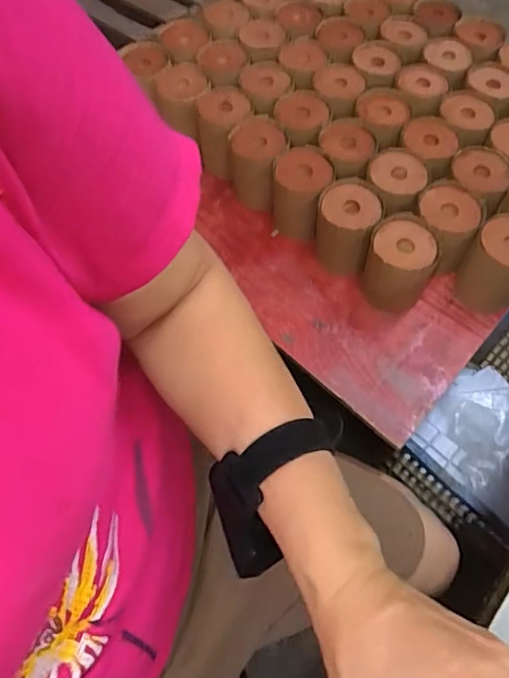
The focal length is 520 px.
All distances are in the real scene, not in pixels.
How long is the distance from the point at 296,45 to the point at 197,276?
0.642 meters

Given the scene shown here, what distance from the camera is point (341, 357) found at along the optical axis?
0.682 meters

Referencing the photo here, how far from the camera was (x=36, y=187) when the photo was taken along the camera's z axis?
0.643 ft

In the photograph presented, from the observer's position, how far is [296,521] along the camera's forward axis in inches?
11.46

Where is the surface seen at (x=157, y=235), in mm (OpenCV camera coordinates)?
(-46, -50, 245)

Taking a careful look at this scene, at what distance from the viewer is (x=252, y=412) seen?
0.311m

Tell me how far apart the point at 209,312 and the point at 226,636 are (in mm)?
257

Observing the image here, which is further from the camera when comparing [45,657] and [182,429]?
[182,429]

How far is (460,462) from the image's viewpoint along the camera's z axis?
93.9cm

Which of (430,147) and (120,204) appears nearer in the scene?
(120,204)

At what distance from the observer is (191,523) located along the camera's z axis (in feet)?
1.318

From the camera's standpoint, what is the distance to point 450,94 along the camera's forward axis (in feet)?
2.409

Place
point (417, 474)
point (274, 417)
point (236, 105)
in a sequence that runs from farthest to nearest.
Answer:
point (417, 474)
point (236, 105)
point (274, 417)

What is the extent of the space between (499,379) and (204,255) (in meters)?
0.912

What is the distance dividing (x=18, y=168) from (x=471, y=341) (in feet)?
2.027

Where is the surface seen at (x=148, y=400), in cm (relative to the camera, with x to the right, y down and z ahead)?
(-7.3, 4.1, 37.3)

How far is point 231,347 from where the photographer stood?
0.320m

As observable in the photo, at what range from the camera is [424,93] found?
2.449 feet

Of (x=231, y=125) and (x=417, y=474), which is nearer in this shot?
(x=231, y=125)

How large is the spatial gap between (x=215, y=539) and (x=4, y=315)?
11.53 inches

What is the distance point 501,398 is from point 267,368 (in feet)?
2.816

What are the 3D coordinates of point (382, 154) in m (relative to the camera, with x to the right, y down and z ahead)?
(0.178, -0.257, 0.684)

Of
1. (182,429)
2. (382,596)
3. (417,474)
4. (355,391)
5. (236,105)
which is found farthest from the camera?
(417,474)
